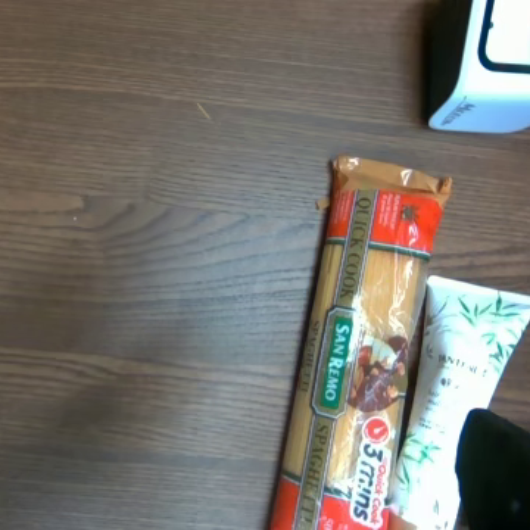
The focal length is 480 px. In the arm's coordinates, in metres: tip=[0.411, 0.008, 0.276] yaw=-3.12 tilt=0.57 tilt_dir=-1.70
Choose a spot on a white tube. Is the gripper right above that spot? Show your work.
White tube: at (477, 315)
Going straight down, the gripper lands at: (165, 346)
Error right in the image: about 0.235 m
Error up in the image: about 0.025 m
Image right, in the arm's axes = (cos(yaw), sin(yaw)) = (cos(-3.12), sin(-3.12)) = (-1.000, -0.022)
Image up, in the arm's axes = (-sin(yaw), cos(yaw)) = (0.022, -1.000)
Move = error right * image right + error up * image up = 0.235 * (-1.000, -0.022) + 0.025 * (0.022, -1.000) = (-0.234, -0.030) m
New position = tip + move = (0.411, 0.008) + (-0.234, -0.030) = (0.177, -0.022) m
Length of the move = sqrt((-0.234)^2 + (-0.030)^2) = 0.236 m
Lined up (within 0.02 m)? 0.236 >= 0.02, so no
